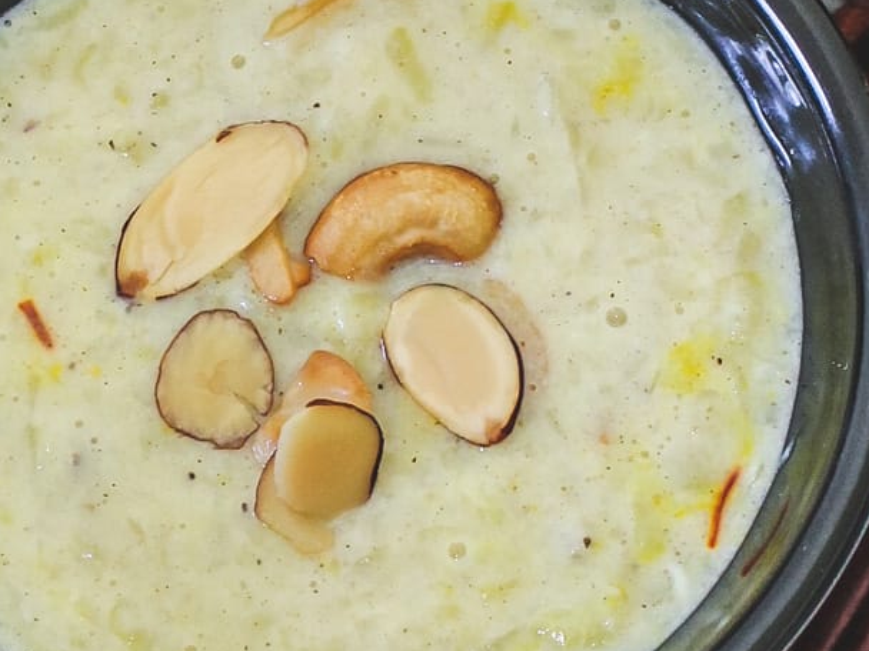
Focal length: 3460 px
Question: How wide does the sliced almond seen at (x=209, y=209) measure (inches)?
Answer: 0.4

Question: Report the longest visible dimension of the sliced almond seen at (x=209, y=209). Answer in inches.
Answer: 1.0

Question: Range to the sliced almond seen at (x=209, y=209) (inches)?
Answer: 13.9

